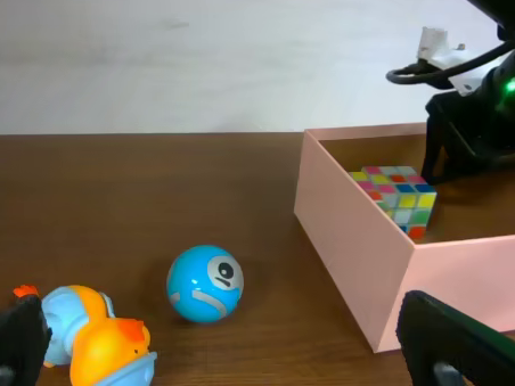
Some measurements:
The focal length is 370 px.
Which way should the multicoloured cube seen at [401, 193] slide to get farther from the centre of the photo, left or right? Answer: right
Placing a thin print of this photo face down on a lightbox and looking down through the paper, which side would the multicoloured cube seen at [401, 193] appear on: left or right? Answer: left
